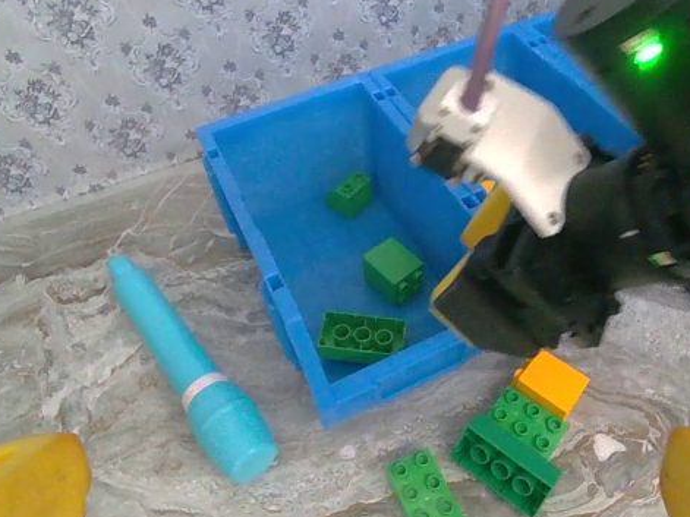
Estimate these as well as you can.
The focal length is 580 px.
- Picture this frame reflected across its horizontal center line. On which side of the teal tube, left or right, does the orange-yellow brick at 550,381 land?
- right
- Suppose a coordinate system puts the orange-yellow brick at 550,381 at a lower x than the teal tube. Toward which image side, right or left, does x increase?
- left
